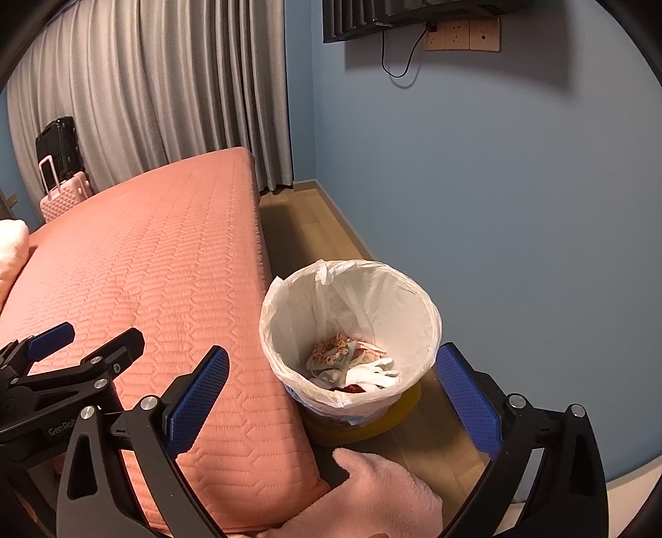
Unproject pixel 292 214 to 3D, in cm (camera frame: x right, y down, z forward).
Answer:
(-23.1, -37.2, 150.3)

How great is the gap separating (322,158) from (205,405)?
5.205 ft

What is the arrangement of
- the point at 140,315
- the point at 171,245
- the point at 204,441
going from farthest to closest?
1. the point at 171,245
2. the point at 140,315
3. the point at 204,441

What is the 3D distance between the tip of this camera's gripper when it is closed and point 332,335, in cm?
36.0

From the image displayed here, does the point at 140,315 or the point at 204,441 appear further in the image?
the point at 140,315

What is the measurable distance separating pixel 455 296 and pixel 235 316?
548 millimetres

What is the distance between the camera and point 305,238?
1309mm

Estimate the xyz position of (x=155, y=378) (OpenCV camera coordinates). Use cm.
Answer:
(-23.0, 13.4, 25.9)

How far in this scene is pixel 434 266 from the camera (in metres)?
0.694

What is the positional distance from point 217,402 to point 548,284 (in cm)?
54.8

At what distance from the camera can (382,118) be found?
72.1 cm

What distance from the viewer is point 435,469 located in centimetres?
52.4

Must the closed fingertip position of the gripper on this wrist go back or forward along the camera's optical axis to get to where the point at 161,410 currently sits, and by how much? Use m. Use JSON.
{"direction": "back", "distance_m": 0.066}

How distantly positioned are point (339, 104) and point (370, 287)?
1008 millimetres

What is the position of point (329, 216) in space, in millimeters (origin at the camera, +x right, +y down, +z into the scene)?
(-8, -344, 1453)

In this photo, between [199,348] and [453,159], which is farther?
[453,159]

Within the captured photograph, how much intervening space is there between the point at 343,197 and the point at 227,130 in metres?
0.854

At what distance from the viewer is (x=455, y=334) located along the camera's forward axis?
0.654 metres

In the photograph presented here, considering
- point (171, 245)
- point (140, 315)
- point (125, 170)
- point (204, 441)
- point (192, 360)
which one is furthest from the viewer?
point (125, 170)

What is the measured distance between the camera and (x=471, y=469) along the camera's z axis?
50.2 centimetres

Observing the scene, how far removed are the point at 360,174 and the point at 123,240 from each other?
909 millimetres

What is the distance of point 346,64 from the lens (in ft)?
2.603

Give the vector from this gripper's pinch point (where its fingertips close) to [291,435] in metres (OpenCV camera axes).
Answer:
(-0.045, 0.140, 0.112)

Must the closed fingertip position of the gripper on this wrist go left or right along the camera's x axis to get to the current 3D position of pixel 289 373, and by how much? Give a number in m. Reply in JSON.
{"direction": "left", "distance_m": 0.045}

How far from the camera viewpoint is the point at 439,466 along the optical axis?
52.9 cm

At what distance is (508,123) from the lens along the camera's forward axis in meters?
0.318

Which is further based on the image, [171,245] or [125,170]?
[125,170]
